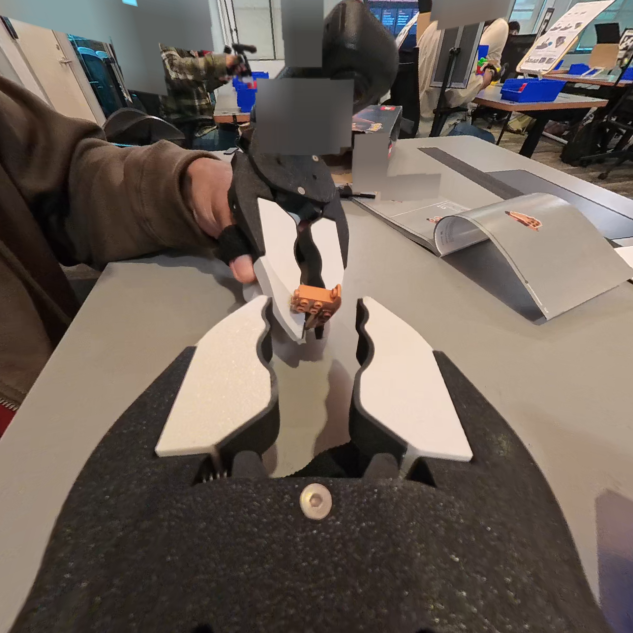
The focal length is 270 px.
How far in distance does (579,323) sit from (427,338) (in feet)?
0.467

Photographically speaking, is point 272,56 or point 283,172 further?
point 272,56

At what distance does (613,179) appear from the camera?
2723 millimetres

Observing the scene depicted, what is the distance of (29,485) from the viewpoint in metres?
0.155

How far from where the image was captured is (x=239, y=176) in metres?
0.166

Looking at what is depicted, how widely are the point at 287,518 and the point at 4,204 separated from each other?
33.5cm

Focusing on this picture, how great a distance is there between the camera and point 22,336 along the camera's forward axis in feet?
0.718

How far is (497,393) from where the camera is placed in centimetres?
19.3

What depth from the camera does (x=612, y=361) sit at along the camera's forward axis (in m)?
0.210

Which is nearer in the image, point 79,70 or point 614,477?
point 614,477

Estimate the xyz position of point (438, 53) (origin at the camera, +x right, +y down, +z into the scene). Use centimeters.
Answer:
(69.7, -150.2, 151.5)

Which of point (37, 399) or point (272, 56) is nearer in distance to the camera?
point (37, 399)

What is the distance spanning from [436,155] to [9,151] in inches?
26.69

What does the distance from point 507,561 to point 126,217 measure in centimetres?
35.0

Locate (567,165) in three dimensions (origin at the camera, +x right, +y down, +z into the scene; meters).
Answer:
(2.850, -1.710, 3.011)

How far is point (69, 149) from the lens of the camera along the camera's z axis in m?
0.255

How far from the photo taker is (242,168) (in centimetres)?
16.9

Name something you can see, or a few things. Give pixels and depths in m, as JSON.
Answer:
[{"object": "lego box", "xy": [376, 120], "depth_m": 0.496}, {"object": "open instruction booklet", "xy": [507, 239], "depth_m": 0.251}]
